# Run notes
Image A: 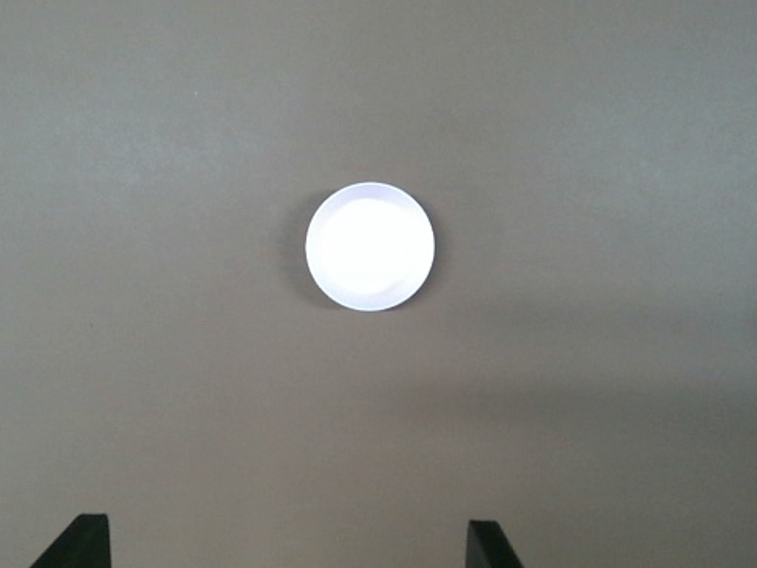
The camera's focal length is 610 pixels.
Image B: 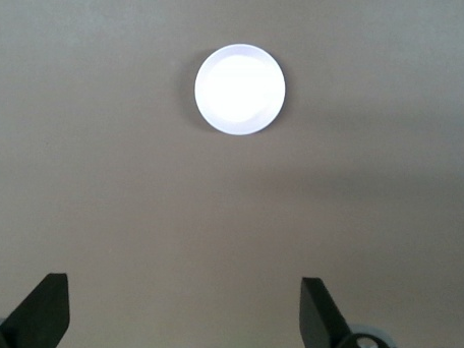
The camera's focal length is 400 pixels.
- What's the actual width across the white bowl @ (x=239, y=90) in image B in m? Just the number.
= 0.126
